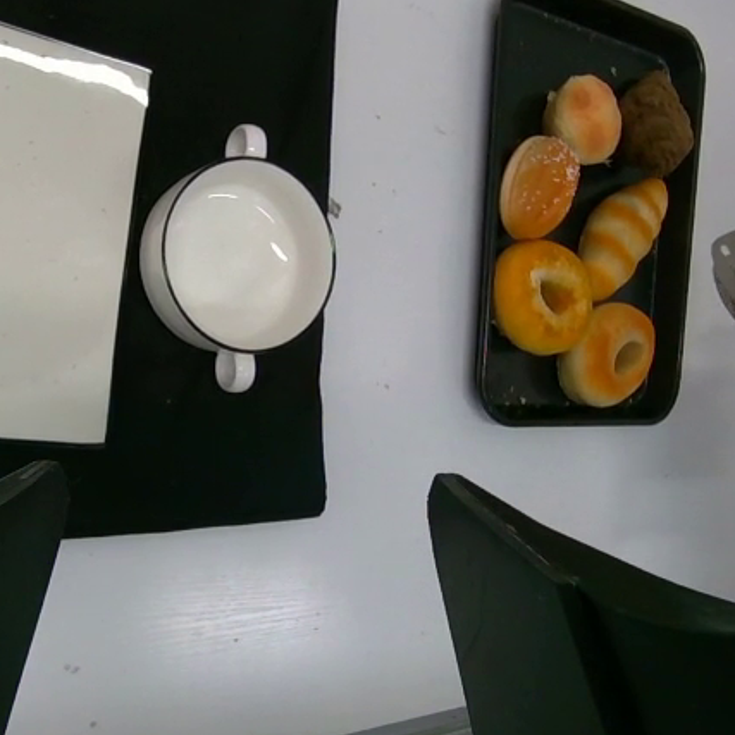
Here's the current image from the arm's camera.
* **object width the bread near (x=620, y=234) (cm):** 5.6
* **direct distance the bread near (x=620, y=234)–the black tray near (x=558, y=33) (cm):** 16.8
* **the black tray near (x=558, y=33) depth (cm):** 53.6
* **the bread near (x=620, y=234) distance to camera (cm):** 54.6
